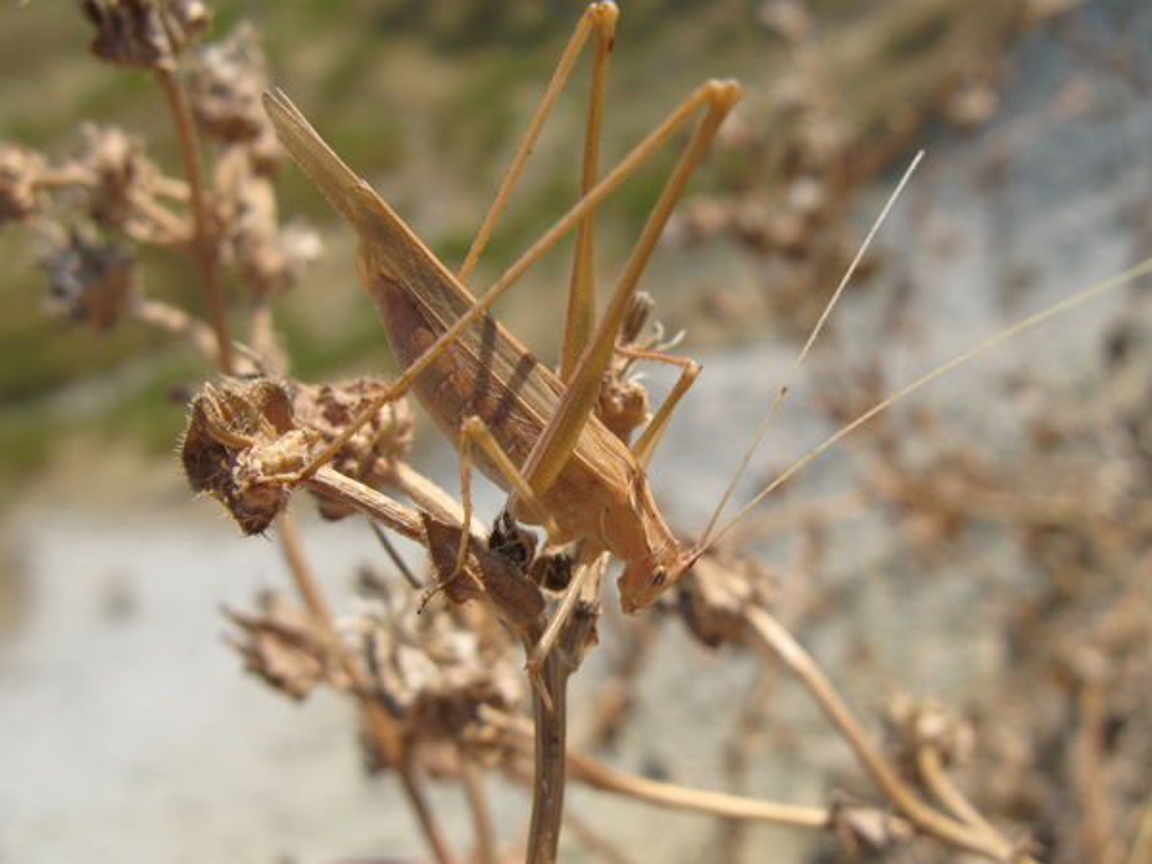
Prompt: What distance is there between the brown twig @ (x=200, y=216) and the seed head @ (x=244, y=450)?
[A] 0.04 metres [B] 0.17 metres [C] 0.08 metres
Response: A

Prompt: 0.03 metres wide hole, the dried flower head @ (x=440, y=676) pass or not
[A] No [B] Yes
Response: B

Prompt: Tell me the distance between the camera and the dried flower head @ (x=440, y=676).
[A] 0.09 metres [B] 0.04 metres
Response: A

